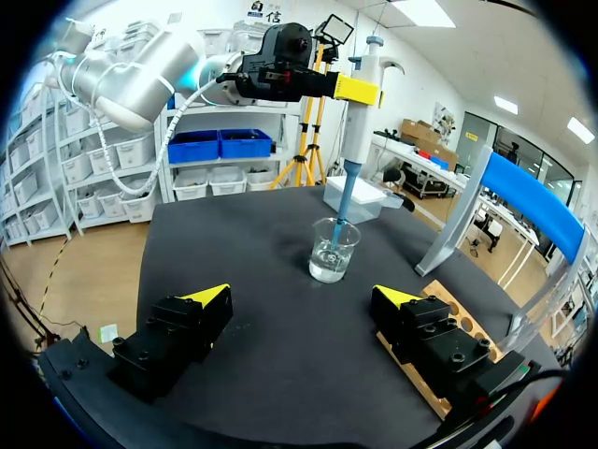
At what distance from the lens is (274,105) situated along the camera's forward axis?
4.512 ft

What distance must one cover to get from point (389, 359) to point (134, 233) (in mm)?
1901

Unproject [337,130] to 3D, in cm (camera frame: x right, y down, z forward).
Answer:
(44.4, -112.8, 233.1)

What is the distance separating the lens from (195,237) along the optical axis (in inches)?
13.04

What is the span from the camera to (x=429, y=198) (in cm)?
294.1

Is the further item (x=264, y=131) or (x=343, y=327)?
(x=264, y=131)

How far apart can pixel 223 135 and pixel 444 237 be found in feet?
6.41

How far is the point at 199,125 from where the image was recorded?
163.8cm

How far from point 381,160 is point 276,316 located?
10.171 ft

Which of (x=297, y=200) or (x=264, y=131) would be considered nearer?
(x=297, y=200)

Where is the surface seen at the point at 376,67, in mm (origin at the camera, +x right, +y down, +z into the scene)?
(70, -145, 139)

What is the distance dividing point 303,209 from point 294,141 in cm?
179.6

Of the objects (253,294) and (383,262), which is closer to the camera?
(253,294)

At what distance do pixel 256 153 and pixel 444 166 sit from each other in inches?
74.23

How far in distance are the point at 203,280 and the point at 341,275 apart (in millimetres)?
210

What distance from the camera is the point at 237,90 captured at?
0.740 ft

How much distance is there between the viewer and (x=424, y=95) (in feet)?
8.72

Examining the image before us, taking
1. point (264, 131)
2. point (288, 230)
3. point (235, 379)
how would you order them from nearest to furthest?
point (235, 379)
point (288, 230)
point (264, 131)

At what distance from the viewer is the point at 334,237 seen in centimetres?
25.6

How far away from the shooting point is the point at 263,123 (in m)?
1.93

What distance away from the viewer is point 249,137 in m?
1.74

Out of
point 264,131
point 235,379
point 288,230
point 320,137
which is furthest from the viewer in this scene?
point 320,137

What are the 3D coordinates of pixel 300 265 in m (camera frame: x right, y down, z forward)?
(-0.004, 0.076, 0.318)
